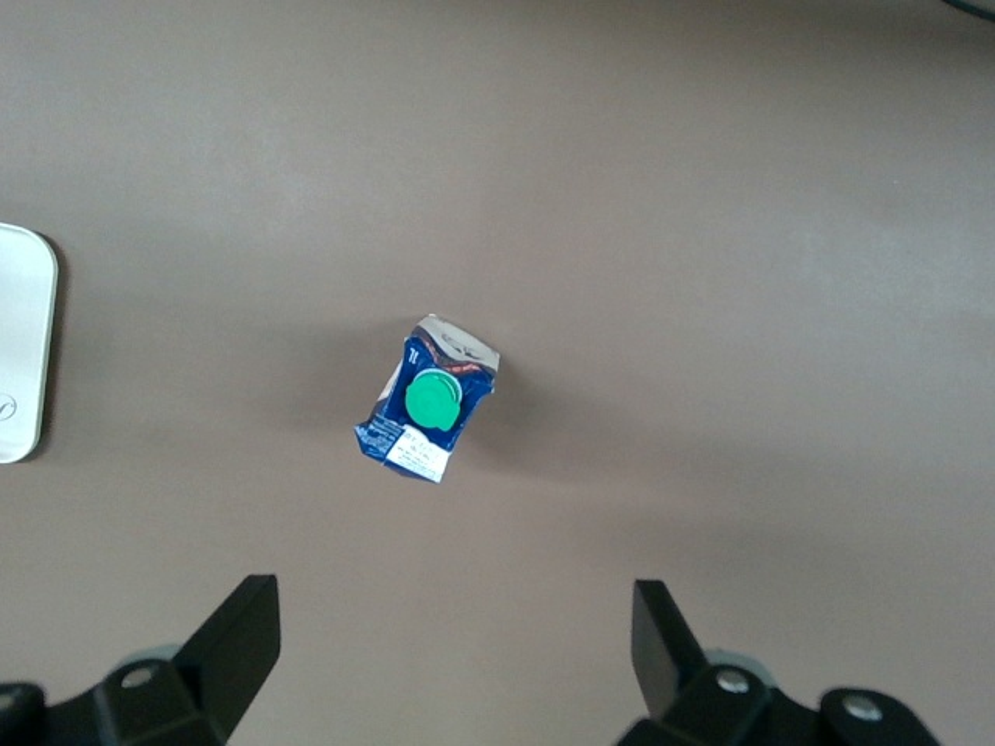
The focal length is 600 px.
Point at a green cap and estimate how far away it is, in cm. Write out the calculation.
Location: (432, 395)
Endpoints: (430, 428), (436, 369)
Span in the image = sqrt((436 - 430)^2 + (428 - 369)^2) = 59 px
Real span ≈ 3.5 cm
Depth = focal length * real span / span in the image = 600 * 3.5 / 59 = 35.6 cm
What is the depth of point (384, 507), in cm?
57.2
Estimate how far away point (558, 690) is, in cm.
59.8
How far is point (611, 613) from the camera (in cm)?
58.5
